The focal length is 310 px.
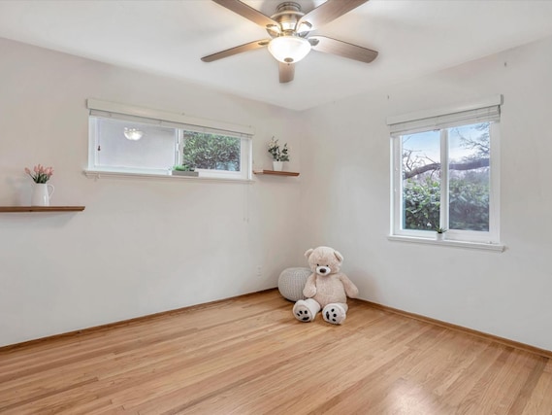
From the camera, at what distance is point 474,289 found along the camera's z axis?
2.81 m

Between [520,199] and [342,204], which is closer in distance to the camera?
[520,199]

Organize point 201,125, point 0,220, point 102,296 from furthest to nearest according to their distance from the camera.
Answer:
point 201,125 → point 102,296 → point 0,220

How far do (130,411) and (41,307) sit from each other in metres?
1.40

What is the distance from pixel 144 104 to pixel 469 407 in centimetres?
343

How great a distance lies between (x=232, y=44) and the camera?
2.48 metres

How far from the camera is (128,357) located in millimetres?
2294

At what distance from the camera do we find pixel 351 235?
12.3 ft

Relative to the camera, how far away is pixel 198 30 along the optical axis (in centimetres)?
225

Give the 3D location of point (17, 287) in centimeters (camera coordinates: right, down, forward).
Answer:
(-205, 63, 239)

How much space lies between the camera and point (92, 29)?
7.29 ft

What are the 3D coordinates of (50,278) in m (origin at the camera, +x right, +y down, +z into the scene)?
(-1.88, 0.59, 2.52)

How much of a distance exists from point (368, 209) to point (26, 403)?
3297 millimetres

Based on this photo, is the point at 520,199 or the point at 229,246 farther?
the point at 229,246

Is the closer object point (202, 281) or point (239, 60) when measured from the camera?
point (239, 60)

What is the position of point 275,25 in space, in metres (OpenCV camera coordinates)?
(-0.01, -1.11, 1.91)

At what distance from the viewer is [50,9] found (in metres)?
1.98

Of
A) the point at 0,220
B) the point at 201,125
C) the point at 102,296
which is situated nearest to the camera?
the point at 0,220

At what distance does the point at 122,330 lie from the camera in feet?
9.06

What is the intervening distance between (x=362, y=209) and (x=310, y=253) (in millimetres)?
787

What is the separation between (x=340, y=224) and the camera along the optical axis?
152 inches

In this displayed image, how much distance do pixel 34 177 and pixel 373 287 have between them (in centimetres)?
342

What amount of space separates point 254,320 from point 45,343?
1777mm
